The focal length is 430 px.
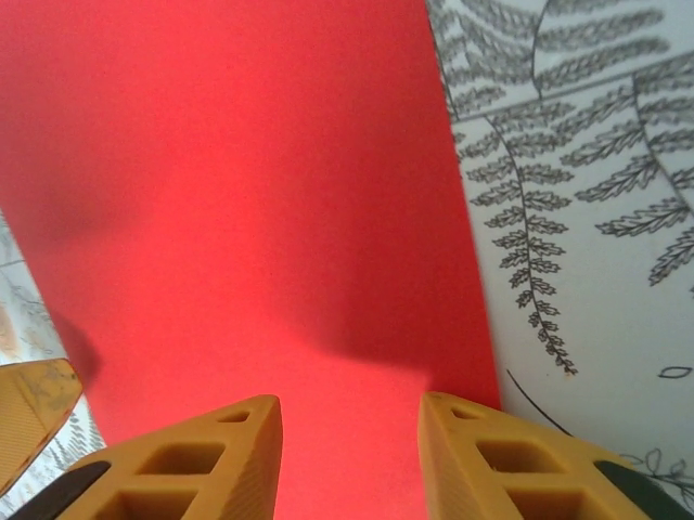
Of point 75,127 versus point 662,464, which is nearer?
point 662,464

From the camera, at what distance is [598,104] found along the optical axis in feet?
0.205

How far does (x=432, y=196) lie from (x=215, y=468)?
0.058 m

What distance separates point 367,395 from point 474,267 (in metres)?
0.045

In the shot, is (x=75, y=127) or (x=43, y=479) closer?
(x=75, y=127)

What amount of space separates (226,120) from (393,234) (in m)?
0.049

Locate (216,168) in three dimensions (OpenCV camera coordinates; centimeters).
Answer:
(-3.3, -2.3, 10.7)

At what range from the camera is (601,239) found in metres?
0.068

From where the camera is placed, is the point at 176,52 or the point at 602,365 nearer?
the point at 602,365

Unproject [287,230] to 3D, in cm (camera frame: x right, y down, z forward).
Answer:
(-1.4, -0.7, 10.1)

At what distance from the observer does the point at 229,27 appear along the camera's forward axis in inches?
3.58

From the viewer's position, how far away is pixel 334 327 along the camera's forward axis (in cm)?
10.3

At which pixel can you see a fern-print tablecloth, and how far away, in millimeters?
(591,206), 67 millimeters

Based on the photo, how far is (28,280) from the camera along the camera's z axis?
0.190 metres

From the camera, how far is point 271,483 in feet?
0.277

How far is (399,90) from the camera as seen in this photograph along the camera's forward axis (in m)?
0.077

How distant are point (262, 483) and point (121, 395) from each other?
132mm

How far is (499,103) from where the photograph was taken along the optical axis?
0.227 feet
